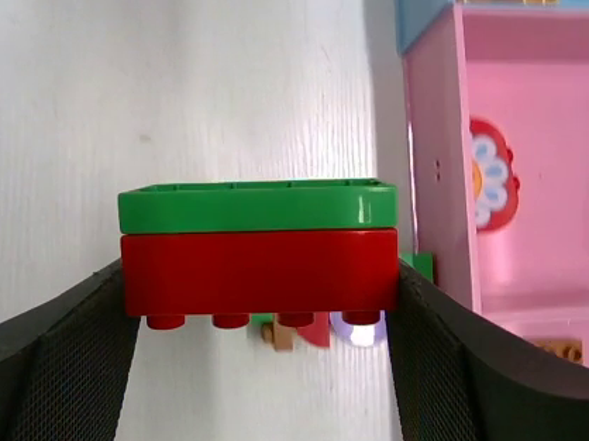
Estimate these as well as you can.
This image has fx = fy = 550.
pixel [530, 265] depth from viewpoint: 33.4 cm
pixel [133, 406] depth from viewpoint: 30.1 cm
pixel [182, 434] depth from viewpoint: 30.4 cm
pixel [577, 269] depth from viewpoint: 33.8 cm
pixel [393, 35] depth from viewpoint: 33.5 cm
pixel [161, 2] depth from viewpoint: 31.6 cm
depth of pixel [61, 138]: 30.3 cm
